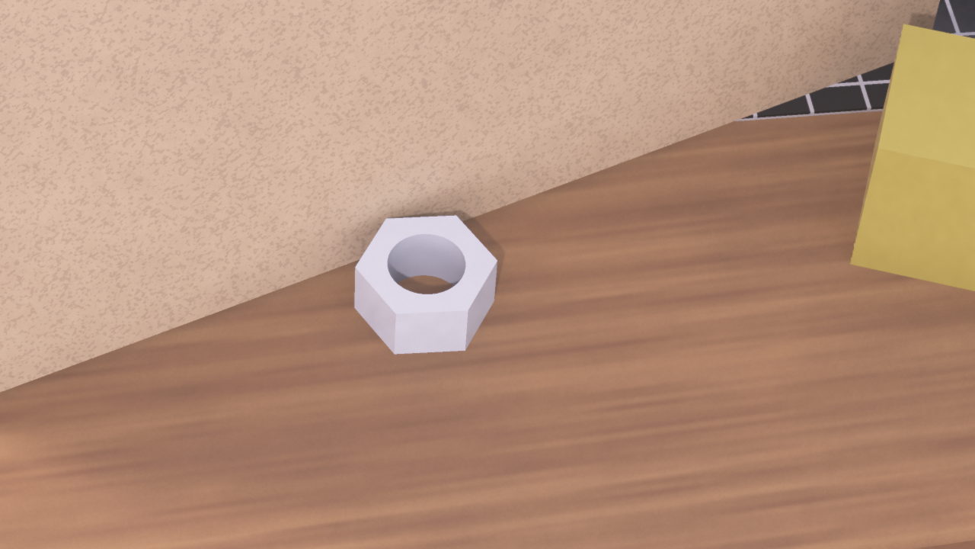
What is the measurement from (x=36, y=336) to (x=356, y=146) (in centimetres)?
9.3

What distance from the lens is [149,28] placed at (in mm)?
607

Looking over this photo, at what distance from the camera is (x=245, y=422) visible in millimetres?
677

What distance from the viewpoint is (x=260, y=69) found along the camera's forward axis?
63.6 centimetres

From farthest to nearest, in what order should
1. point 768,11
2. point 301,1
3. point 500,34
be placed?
1. point 768,11
2. point 500,34
3. point 301,1

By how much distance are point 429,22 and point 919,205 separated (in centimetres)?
14.1

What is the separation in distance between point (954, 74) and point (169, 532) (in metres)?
0.237

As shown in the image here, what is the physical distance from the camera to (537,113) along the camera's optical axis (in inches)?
27.64

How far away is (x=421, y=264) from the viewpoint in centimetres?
70.6

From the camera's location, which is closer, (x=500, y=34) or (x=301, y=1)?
(x=301, y=1)

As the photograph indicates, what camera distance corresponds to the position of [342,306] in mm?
702

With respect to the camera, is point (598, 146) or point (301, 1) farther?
point (598, 146)

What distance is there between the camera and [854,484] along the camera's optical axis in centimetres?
67.4

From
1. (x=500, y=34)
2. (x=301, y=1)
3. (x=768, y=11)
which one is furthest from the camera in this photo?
(x=768, y=11)

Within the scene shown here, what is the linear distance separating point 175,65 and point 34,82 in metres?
0.035

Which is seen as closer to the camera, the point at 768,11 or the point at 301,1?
the point at 301,1

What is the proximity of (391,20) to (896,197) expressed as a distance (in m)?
0.145

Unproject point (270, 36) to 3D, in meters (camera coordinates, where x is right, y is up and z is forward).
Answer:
(-0.051, 0.056, 0.629)

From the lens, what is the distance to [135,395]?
68.0 cm

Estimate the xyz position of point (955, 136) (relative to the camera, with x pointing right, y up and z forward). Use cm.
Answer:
(12.1, 3.5, 68.8)

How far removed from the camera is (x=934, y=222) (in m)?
0.700

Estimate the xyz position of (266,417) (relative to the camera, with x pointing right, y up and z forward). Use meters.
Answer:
(-0.056, -0.036, 0.678)

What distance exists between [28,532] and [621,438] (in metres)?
0.151
